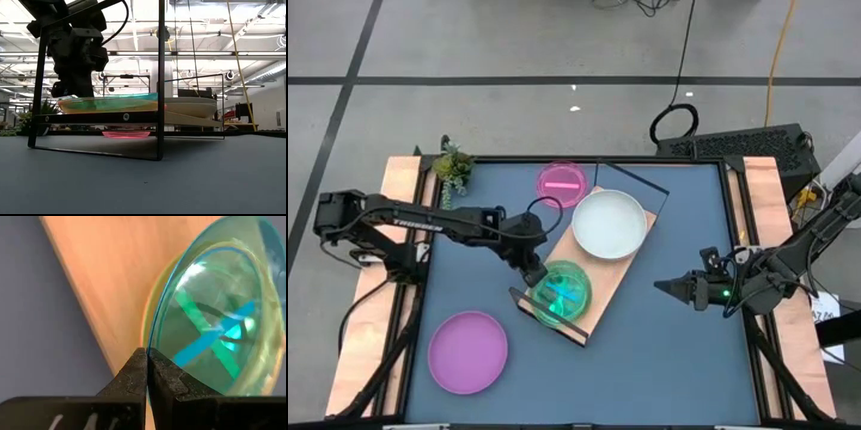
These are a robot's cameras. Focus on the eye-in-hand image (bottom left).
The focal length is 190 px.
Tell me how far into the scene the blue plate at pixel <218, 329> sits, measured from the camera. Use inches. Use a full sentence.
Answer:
Looking through the camera, the blue plate at pixel <218, 329> is about 6.2in away.
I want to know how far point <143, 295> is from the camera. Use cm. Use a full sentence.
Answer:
Measured from the camera, point <143, 295> is 13.6cm away.
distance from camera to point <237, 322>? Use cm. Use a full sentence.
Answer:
Point <237, 322> sits 16.9cm from the camera.
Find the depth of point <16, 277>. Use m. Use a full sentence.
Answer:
From the viewpoint of this photo, point <16, 277> is 0.130m away.
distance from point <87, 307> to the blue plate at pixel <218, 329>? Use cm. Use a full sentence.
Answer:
Measured in 3D, the distance from point <87, 307> to the blue plate at pixel <218, 329> is 10.4cm.
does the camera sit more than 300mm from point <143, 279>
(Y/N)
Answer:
N
